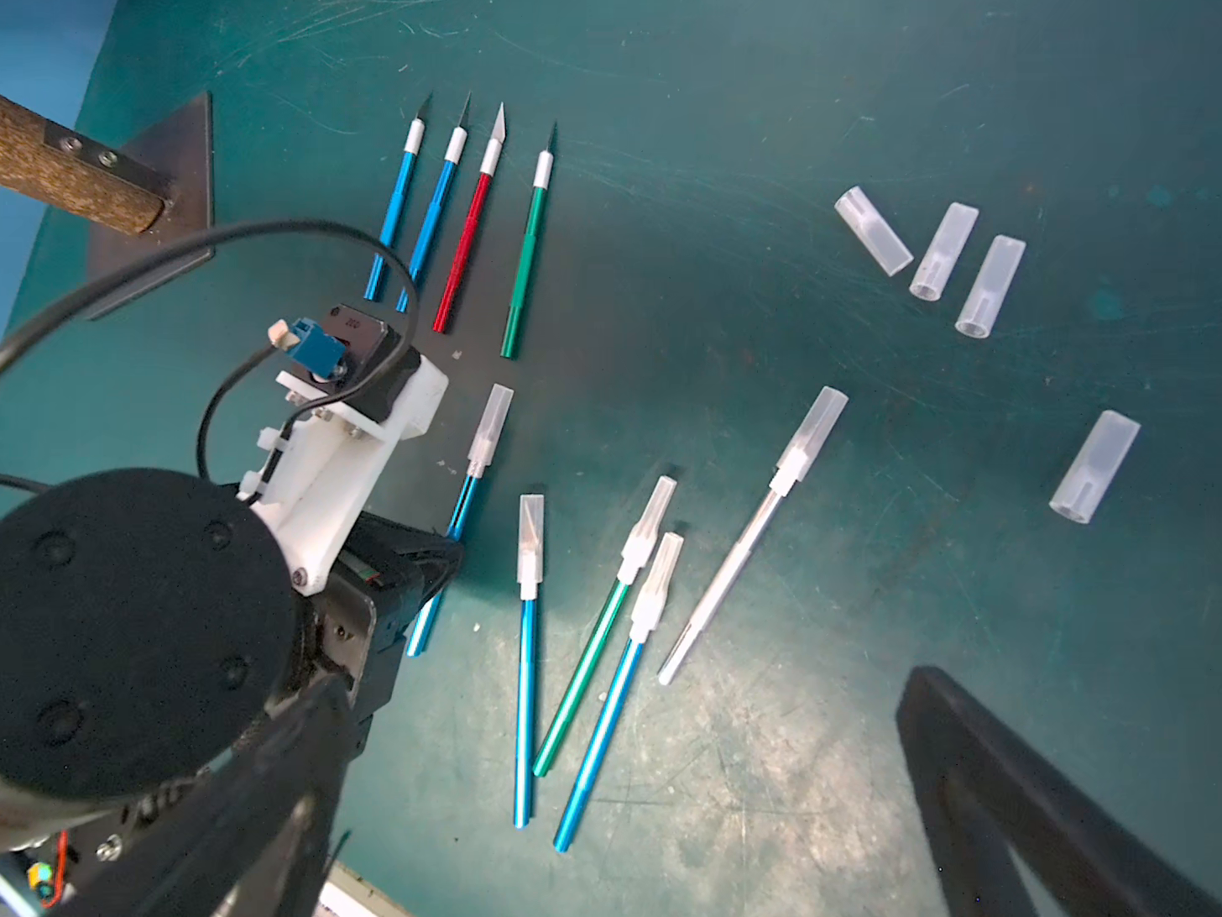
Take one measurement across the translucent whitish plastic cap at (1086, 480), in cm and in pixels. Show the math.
Actual span ≈ 4.3 cm
Edge pixels: (1066, 517), (1122, 416)
Span in pixels = √((1122 − 1066)² + (517 − 416)²) = 115 px
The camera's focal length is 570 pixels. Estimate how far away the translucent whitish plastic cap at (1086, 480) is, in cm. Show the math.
Distance = focal length × actual span / span in pixels = 570 × 4.3 / 115 = 21.3 cm
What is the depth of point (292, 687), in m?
0.20
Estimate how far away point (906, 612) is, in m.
0.23
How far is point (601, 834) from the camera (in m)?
0.26
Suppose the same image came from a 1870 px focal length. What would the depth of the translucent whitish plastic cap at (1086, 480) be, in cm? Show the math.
Distance = focal length × actual span / span in pixels = 1870 × 4.3 / 115 = 69.9 cm
